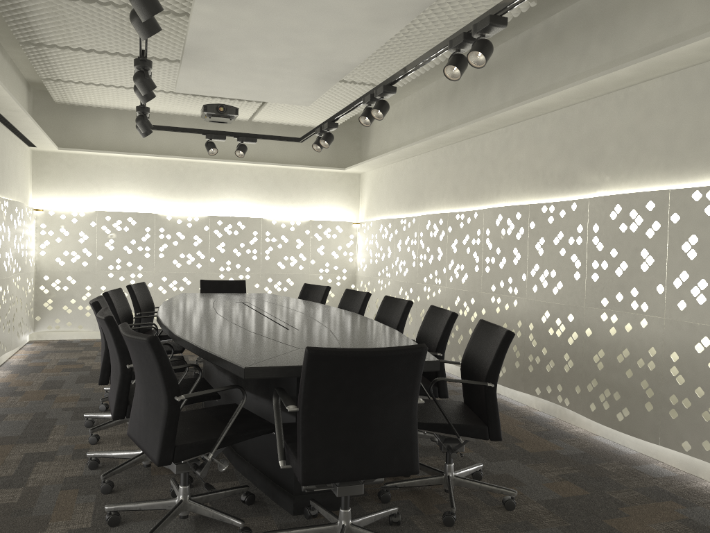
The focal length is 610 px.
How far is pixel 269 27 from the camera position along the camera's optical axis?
3053mm

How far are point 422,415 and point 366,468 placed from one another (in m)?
0.58

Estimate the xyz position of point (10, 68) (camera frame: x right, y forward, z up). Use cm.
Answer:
(-303, 542, 175)

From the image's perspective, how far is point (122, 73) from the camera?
518 centimetres

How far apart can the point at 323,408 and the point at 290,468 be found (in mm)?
630

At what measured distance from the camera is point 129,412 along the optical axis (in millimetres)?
2636

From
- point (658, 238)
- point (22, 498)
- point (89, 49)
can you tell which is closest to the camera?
point (22, 498)

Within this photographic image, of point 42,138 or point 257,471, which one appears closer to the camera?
point 257,471

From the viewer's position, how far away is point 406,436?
2.07 metres

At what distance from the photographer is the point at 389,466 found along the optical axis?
2.04m

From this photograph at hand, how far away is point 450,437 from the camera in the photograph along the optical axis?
2.64 metres

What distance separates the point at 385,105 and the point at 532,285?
1556 millimetres

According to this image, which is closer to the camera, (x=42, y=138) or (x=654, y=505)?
(x=654, y=505)

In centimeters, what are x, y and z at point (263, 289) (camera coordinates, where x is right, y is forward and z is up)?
(-107, 725, -27)

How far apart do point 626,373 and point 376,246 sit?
383 cm

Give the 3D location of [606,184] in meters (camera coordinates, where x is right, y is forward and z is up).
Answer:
(1.48, 3.63, 0.48)

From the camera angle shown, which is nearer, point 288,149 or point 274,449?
point 274,449

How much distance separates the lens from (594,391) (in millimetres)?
3582

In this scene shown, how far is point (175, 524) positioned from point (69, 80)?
444cm

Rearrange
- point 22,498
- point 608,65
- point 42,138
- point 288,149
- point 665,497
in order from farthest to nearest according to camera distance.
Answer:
point 288,149 > point 42,138 > point 608,65 > point 665,497 > point 22,498

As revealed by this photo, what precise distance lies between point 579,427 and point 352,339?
1851 millimetres

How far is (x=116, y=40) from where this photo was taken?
433 cm

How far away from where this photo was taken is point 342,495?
210cm
